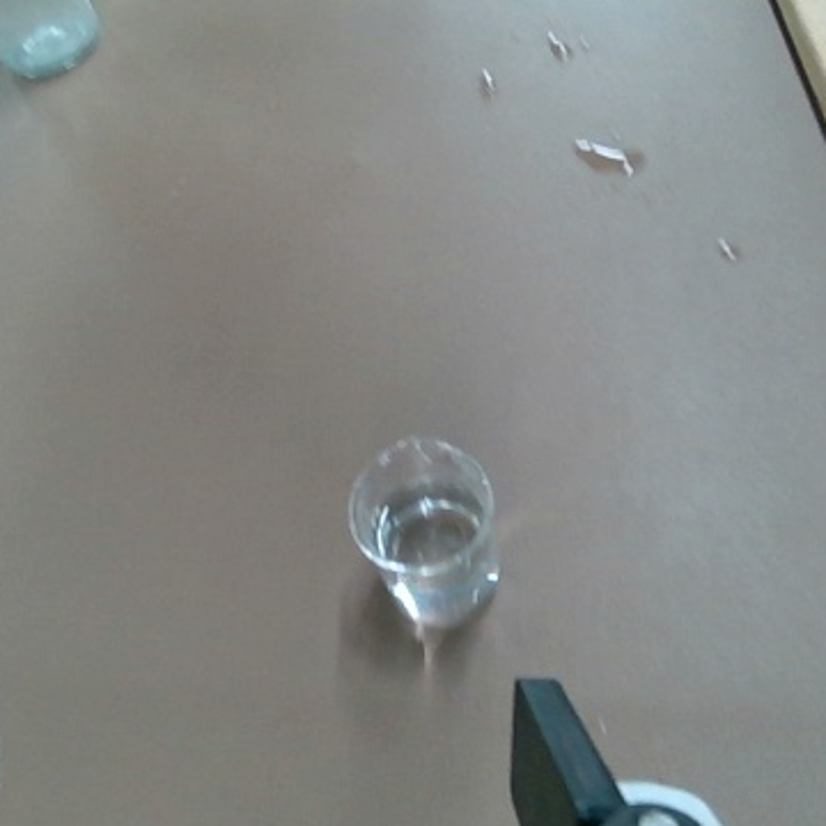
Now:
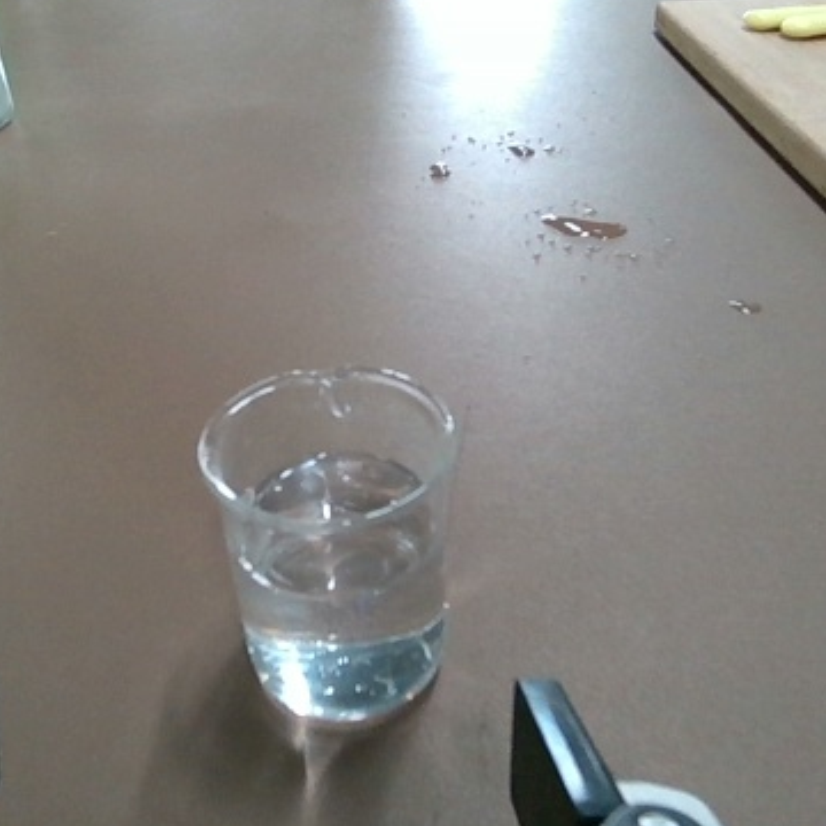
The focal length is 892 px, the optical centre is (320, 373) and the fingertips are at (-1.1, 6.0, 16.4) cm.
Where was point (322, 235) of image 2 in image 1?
[391, 180]
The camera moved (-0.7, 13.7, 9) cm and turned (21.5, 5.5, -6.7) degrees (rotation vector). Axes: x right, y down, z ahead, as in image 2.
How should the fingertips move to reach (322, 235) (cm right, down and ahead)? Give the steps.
Same point in image 1: (391, 180)
Lens distortion: small
With the camera's turn undone = (391, 180) rotated by (-21.5, -5.5, 6.7) degrees = (306, 523)
Parallax in y = 523 - 235 = 288 px
Pixels from centre = 523 - 373 = 150 px
Depth = (focal length * move down - pixels from centre * move ahead) / parallax = (892 * 13.7 - 150 * 9) / 288 = (12220.4 - 1350) / 288 = 10870.4 / 288 = 37.7 cm
Right of the camera = (x - centre x) * depth / focal length = (322 - 320) * 37.7 / 892 = 0.1 cm
Down from the camera = (y - centre y) * depth / focal length = (235 - 373) * 37.7 / 892 = -5.8 cm
From the fingertips = (right, down, depth) - fingertips = (0.1, -5.8, 37.7) - (-1.1, 6.0, 16.4) = (1.2, -11.8, 21.3) cm
Would closing now pinch that exact spot? no
